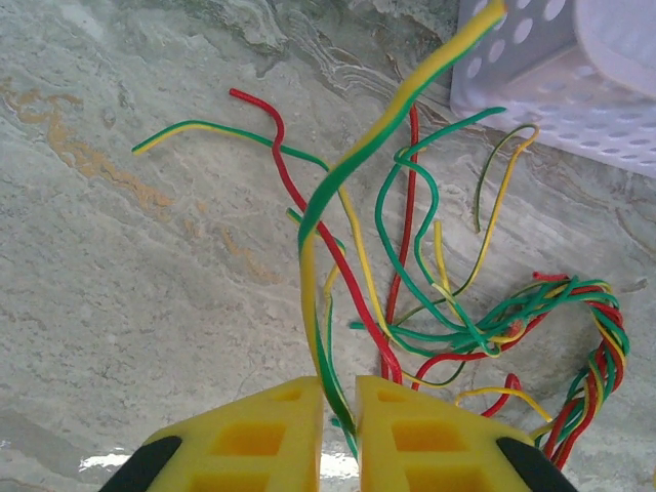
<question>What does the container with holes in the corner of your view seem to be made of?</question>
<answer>Plastic</answer>
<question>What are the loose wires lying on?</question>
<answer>A grey marbled surface</answer>
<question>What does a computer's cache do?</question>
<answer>It keeps frequently used data close at hand so that it can be accessed faster.</answer>
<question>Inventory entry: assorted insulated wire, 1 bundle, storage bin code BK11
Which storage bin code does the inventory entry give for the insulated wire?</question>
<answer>BK11</answer>
<question>Please give distance of the surface at [34, 282] from the lilac basket at [574, 82]. I need it in inches.</question>
<answer>8.3 inches</answer>
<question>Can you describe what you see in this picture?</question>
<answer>Your yellow gripper jaws are over a tangle of red, green and yellow wires on a grey marbled surface, with part of a pale perforated basket in the top right corner.</answer>
